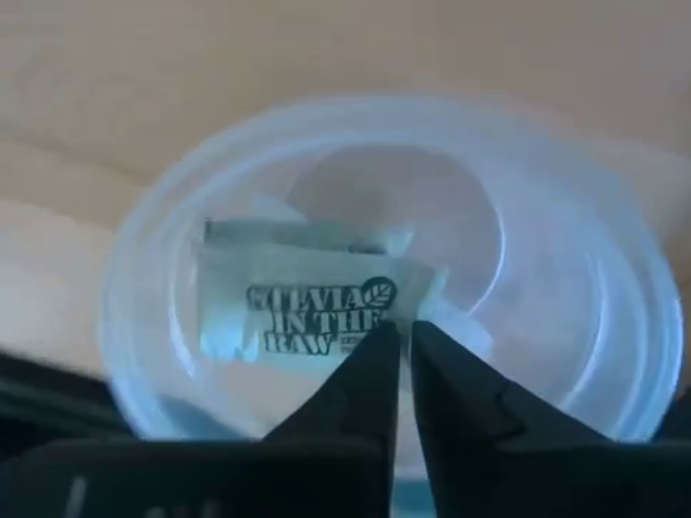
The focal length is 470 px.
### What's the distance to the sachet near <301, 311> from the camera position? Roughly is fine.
The depth is 12 centimeters.

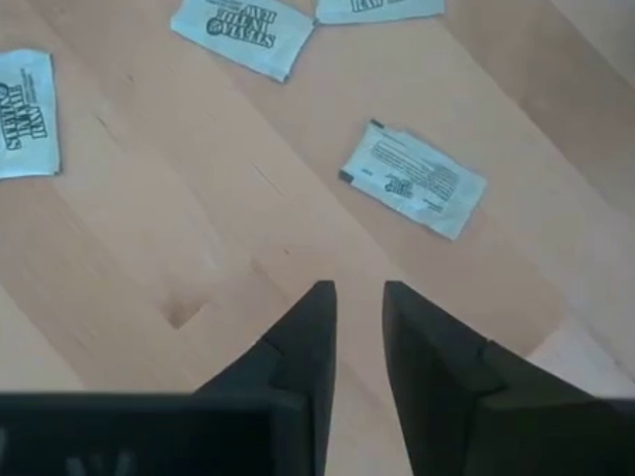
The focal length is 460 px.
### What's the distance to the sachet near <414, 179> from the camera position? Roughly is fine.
The depth is 21 centimeters.

